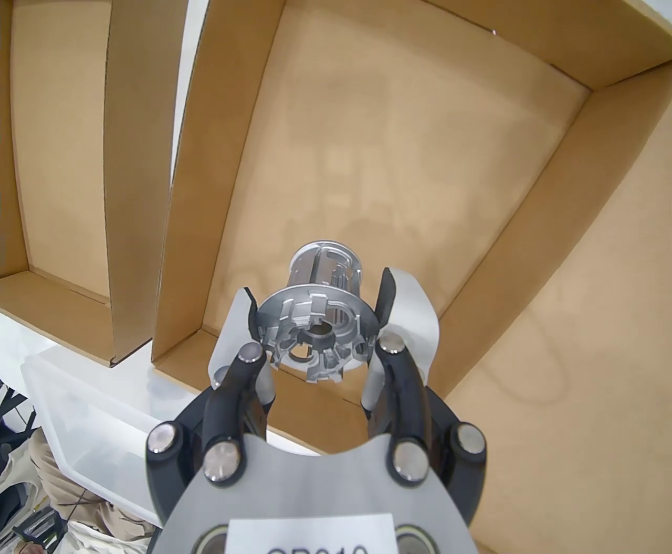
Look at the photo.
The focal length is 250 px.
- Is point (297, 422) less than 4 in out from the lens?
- No.
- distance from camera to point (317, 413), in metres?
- 0.233 m.
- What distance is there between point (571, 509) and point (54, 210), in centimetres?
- 52.0 cm.
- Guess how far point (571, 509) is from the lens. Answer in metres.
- 0.147 m.
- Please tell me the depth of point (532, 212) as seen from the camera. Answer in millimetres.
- 162 mm.
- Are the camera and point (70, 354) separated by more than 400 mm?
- No.
